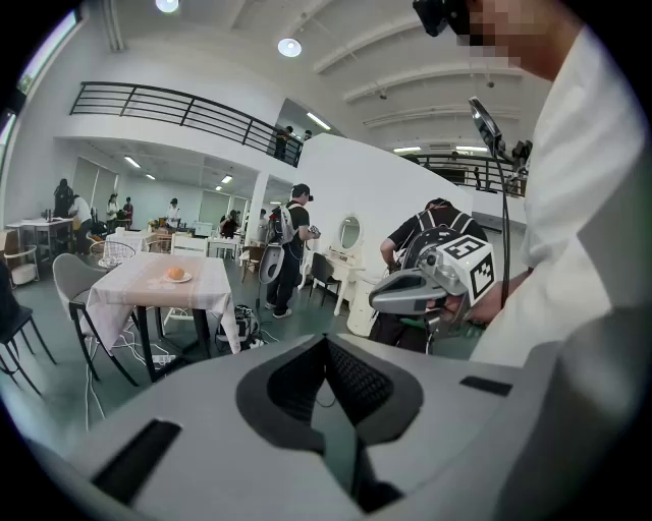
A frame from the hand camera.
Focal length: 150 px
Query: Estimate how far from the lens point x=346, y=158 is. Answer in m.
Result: about 2.735 meters
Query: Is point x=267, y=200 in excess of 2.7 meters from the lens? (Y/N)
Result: Y
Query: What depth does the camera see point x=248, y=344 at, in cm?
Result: about 123.8 centimeters
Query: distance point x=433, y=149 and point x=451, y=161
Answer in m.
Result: about 2.817 meters
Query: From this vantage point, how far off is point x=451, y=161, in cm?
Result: about 270.6 centimeters
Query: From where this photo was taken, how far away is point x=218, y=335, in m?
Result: about 1.217 meters
